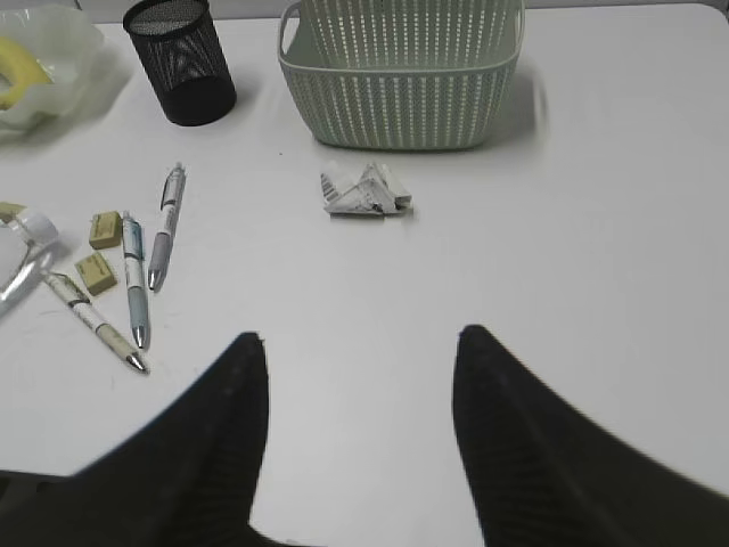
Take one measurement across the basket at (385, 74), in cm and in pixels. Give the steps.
Physical span ≈ 18.4 cm
Edges: (285, 75), (510, 75)
Apparent span = 510 - 285 = 225 px
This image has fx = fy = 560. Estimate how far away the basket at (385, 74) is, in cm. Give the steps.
Depth = focal length · physical span / apparent span = 560 · 18.4 / 225 = 45.8 cm
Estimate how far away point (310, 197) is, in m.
0.490
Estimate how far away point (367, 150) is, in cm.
52.2
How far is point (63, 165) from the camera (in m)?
0.551
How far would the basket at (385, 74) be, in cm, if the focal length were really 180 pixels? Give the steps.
Depth = focal length · physical span / apparent span = 180 · 18.4 / 225 = 14.7 cm
